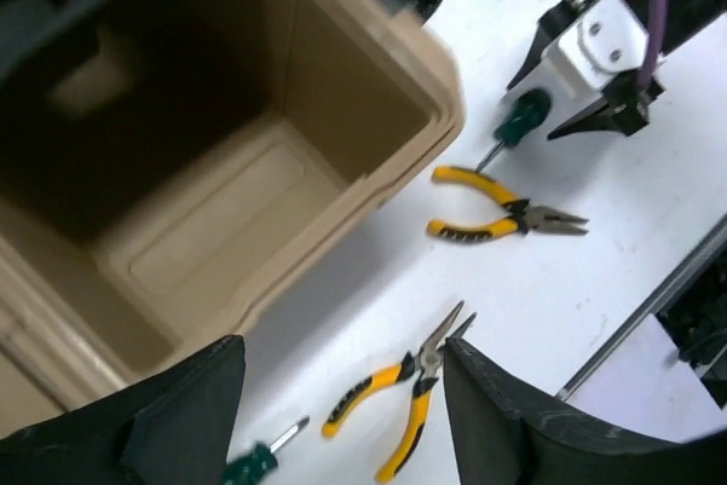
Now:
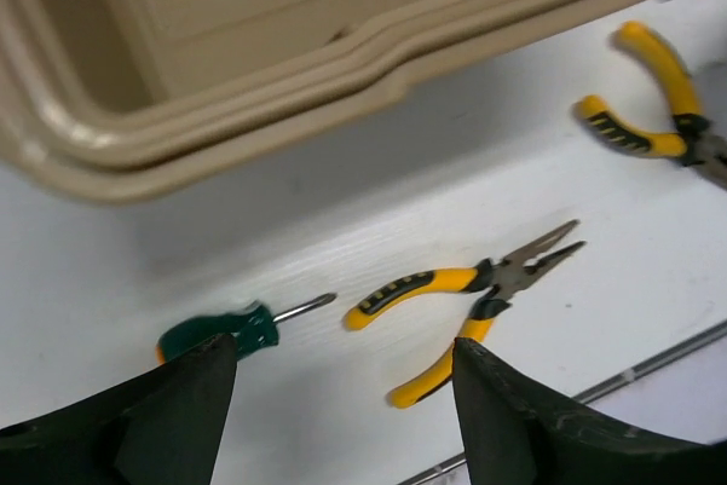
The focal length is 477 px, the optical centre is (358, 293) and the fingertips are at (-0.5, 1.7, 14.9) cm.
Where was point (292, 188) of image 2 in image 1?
[255, 357]
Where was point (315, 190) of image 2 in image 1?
[270, 353]
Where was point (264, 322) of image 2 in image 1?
[263, 454]
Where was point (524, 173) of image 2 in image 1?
[410, 284]
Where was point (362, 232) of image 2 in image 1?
[311, 369]
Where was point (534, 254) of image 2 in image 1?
[440, 336]
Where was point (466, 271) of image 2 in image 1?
[394, 367]
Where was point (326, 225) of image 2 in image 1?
[285, 373]
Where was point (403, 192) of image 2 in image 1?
[330, 331]
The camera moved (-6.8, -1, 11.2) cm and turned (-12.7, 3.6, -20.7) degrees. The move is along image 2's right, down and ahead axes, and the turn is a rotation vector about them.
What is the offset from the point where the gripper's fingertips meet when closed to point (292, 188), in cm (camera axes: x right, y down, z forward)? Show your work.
Match in image 1: (255, 357)
Lens distortion: small
Without the rotation = (255, 357) rotated by (12.7, -3.6, 20.7) degrees = (226, 206)
Shift in x = 226 − 292 = -66 px
Pixels from centre = 226 − 358 = -132 px
Depth = (focal length × move right − pixels from centre × move ahead) / shift = (477 × (-6.8) − (-132) × 11.2) / (-66) = (-3243.6 − (-1478.4)) / (-66) = -1765.2 / (-66) = 26.7 cm
Right of the camera = (x − centre x) × depth / focal length = (292 − 358) × 26.7 / 477 = -3.7 cm
Down from the camera = (y − centre y) × depth / focal length = (188 − 293) × 26.7 / 477 = -5.9 cm
From the fingertips = (right, down, depth) − fingertips = (-3.7, -5.9, 26.7) − (-0.5, 1.7, 14.9) = (-3.2, -7.6, 11.8) cm
Is that point where the fingertips would close? no
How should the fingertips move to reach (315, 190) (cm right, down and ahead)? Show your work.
Match in image 1: (270, 353)
Lens distortion: small
Without the rotation = (270, 353) rotated by (12.7, -3.6, 20.7) degrees = (242, 208)
Shift in x = 242 − 315 = -73 px
Pixels from centre = 242 − 358 = -116 px
Depth = (focal length × move right − pixels from centre × move ahead) / shift = (477 × (-6.8) − (-116) × 11.2) / (-73) = (-3243.6 − (-1299.2)) / (-73) = -1944.4 / (-73) = 26.6 cm
Right of the camera = (x − centre x) × depth / focal length = (315 − 358) × 26.6 / 477 = -2.4 cm
Down from the camera = (y − centre y) × depth / focal length = (190 − 293) × 26.6 / 477 = -5.7 cm
From the fingertips = (right, down, depth) − fingertips = (-2.4, -5.7, 26.6) − (-0.5, 1.7, 14.9) = (-1.9, -7.4, 11.7) cm
Is that point where the fingertips would close? no
